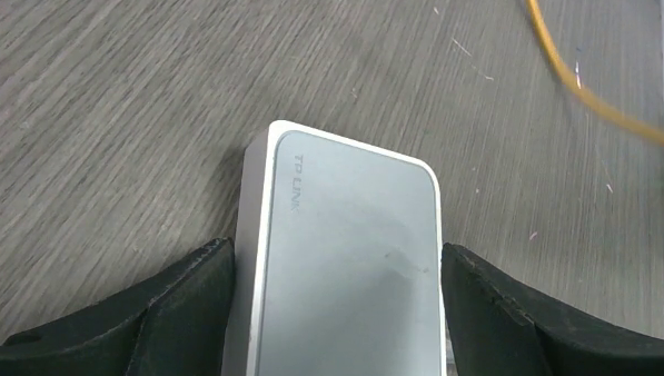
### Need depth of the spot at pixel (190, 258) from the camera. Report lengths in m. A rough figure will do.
0.12 m

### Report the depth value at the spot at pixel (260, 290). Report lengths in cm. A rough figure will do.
13 cm

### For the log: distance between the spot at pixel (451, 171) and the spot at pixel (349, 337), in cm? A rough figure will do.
12 cm

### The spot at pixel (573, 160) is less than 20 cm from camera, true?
no

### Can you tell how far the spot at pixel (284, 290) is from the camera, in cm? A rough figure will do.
13 cm

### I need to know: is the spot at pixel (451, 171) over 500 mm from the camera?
no

